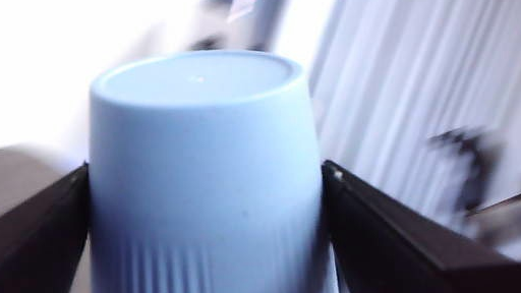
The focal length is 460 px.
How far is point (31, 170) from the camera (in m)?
0.940
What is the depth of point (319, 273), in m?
0.113
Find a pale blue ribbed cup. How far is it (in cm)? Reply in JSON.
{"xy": [205, 175], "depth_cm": 9.8}
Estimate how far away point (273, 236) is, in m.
0.103
